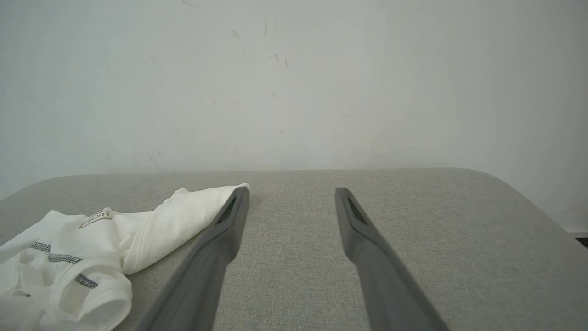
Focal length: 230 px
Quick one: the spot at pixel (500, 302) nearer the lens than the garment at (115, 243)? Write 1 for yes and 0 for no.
1
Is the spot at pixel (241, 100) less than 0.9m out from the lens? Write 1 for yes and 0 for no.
1
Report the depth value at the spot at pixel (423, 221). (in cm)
Depth: 31.0cm.
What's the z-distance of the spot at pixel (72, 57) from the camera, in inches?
Roughly 20.4in.
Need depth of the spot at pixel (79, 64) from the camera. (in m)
Maybe 0.527m.
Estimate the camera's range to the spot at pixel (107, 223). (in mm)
Its depth is about 281mm.
